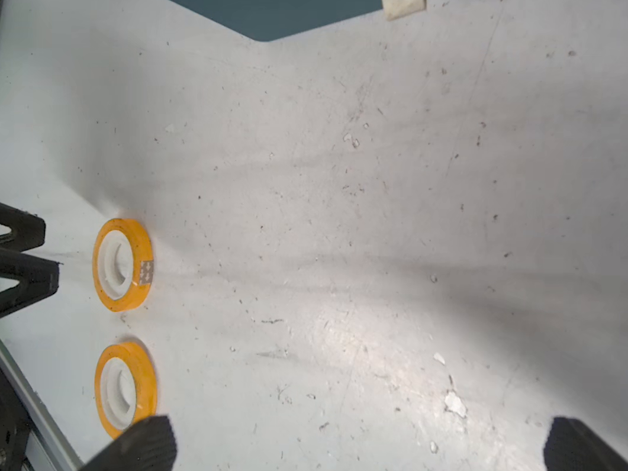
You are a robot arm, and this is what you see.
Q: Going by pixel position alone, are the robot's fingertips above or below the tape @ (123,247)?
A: In the photo, the robot's fingertips are below the tape @ (123,247).
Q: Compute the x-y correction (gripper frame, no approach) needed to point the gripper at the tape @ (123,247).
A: The alignment correction needed for the tape @ (123,247) in gripper coordinates is 155 millimetres left and 45 millimetres down.
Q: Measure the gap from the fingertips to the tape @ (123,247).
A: The fingertips are 226 millimetres from the tape @ (123,247).
